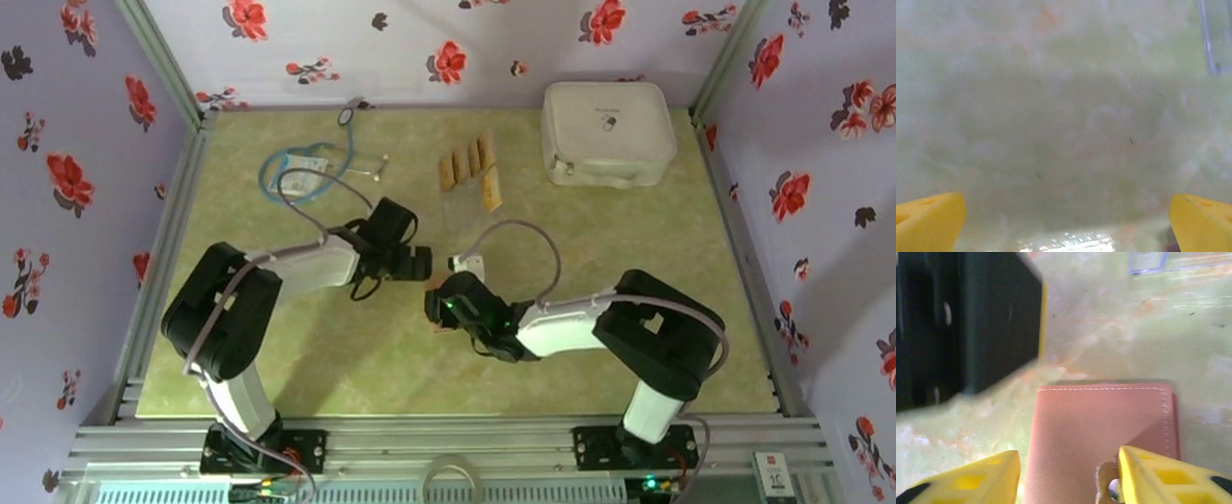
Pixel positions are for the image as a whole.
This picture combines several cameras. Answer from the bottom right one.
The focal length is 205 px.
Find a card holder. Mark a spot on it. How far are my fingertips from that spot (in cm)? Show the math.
Where the fingertips would meet: pixel (1069, 458), depth ~ 9.3 cm
Card holder: pixel (1100, 425), depth ~ 10.9 cm
Ahead = object depth - fingertip depth = 10.9 - 9.3 = 1.6 cm
Right of the fingertips ~ 1.7 cm
Down from the fingertips ~ -1.1 cm
Straight-line distance = sqrt(ahead**2 + right**2 + down**2) = sqrt(1.6**2 + 1.7**2 + (-1.1)**2) = 2.6 cm
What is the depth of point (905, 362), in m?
0.054
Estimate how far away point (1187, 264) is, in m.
0.131
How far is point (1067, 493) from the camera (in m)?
0.102
